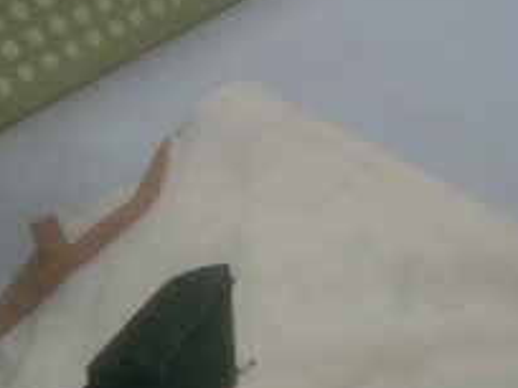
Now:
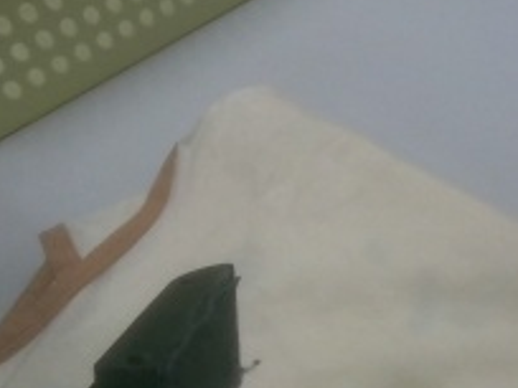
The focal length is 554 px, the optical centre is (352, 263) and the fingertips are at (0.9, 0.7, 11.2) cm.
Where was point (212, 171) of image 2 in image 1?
[202, 162]
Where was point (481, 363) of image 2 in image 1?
[462, 343]
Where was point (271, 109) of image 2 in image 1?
[260, 104]
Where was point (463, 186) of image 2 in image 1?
[447, 178]
